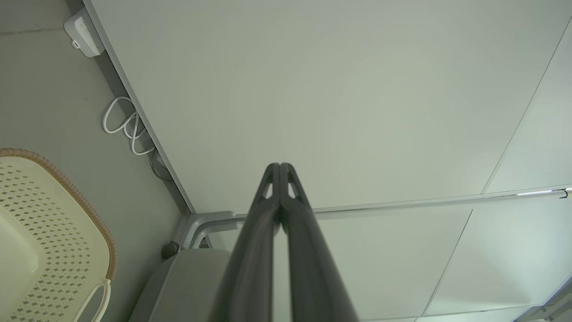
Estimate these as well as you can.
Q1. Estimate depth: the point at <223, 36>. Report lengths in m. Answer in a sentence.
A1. The camera is 0.534m from the point at <223, 36>.

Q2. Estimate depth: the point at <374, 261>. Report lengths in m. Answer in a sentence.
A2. The camera is 1.097m from the point at <374, 261>.

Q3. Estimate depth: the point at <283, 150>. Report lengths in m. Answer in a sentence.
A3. The camera is 0.732m from the point at <283, 150>.

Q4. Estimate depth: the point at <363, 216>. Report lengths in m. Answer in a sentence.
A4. The camera is 0.916m from the point at <363, 216>.

